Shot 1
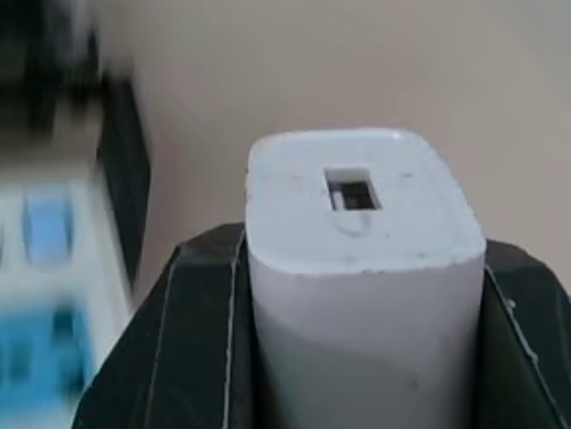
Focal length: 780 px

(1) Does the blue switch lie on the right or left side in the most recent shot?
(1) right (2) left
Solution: 2
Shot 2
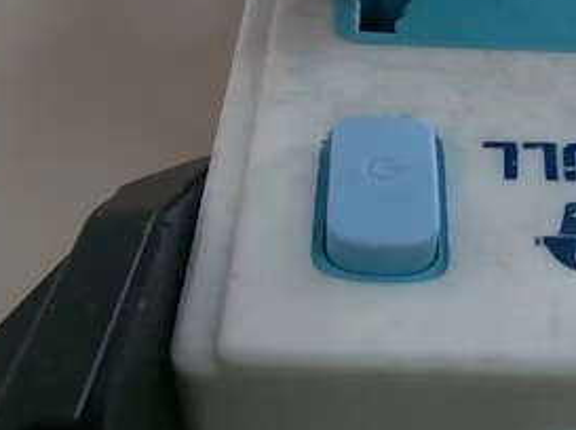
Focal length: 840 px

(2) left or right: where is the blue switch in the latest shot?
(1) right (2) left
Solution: 1
